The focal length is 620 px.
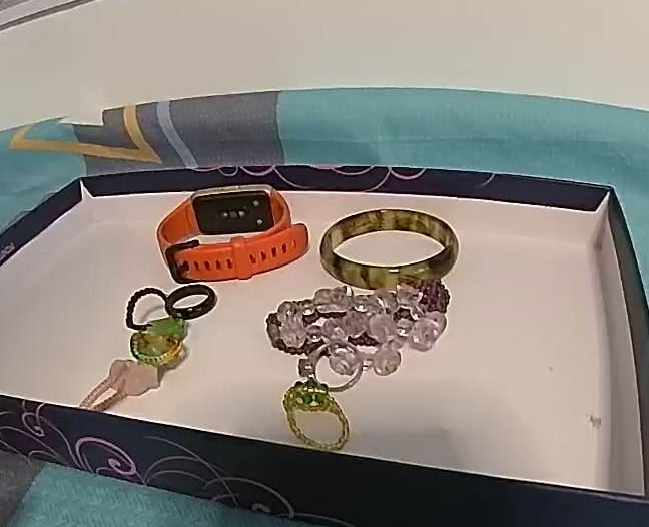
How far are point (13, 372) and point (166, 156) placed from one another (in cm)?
24.3

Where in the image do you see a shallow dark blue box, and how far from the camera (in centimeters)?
[265,496], 15.7 centimeters

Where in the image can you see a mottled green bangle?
(391, 247)

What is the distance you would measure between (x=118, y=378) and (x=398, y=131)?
24.5 cm

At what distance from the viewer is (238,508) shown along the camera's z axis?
0.165m

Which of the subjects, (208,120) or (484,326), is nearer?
(484,326)

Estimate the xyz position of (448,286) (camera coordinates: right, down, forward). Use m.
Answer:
(0.052, 0.008, 0.256)

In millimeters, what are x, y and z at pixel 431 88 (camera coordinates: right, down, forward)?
(69, -116, 386)

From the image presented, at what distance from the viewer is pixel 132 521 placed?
0.164 metres

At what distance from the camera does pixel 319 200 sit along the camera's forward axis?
313 millimetres

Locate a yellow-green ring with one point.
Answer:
(317, 416)

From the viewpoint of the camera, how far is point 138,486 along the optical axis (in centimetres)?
17.6

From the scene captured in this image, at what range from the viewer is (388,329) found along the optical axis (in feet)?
0.753

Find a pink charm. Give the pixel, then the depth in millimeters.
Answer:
[130,381], 214 millimeters

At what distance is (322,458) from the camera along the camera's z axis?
0.142m

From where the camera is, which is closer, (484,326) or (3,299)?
(484,326)

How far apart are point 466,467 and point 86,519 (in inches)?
4.63

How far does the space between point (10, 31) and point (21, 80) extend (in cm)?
4.6

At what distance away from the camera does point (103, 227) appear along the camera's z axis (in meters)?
0.351

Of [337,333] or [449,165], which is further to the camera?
[449,165]

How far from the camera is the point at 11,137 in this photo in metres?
0.475

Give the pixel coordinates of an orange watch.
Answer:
(230, 240)
